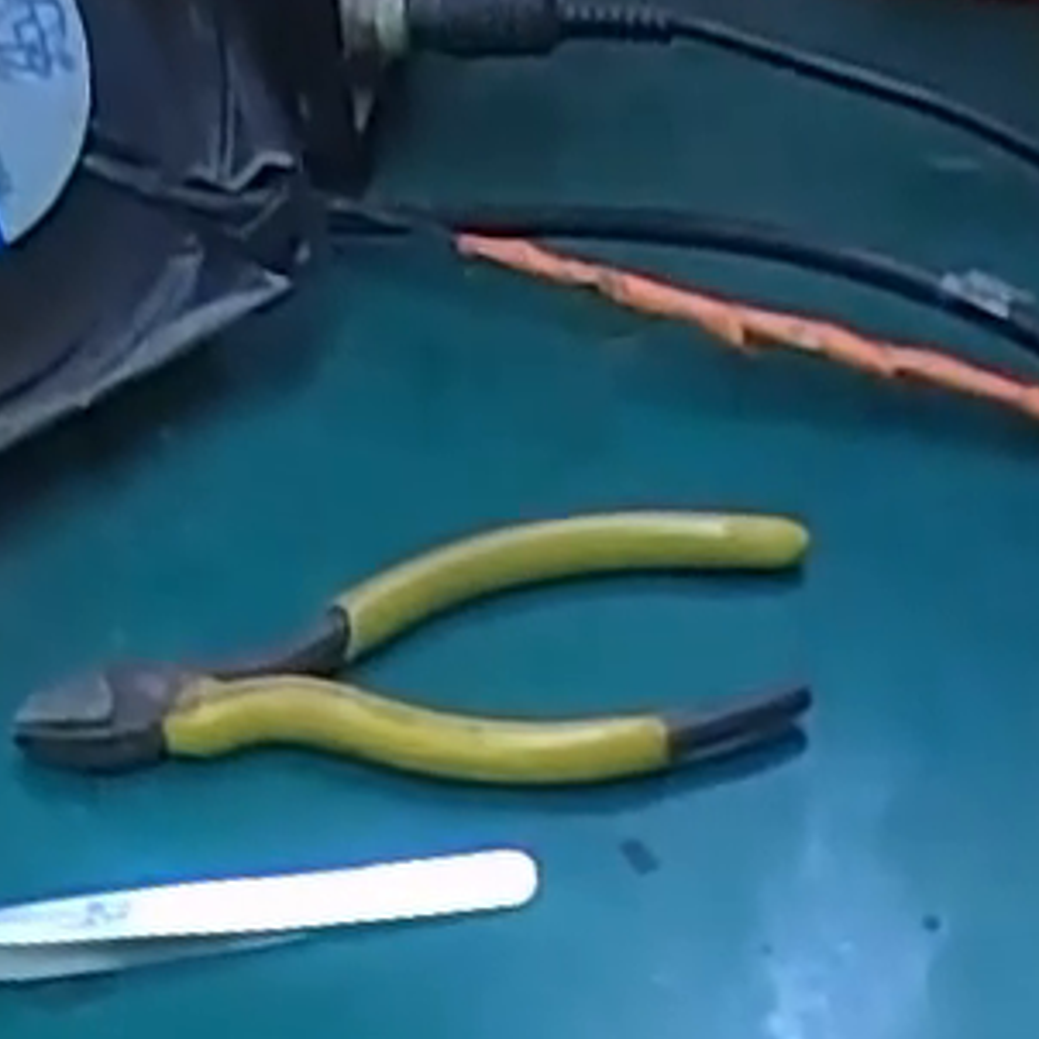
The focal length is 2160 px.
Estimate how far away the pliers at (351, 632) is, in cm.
32.1
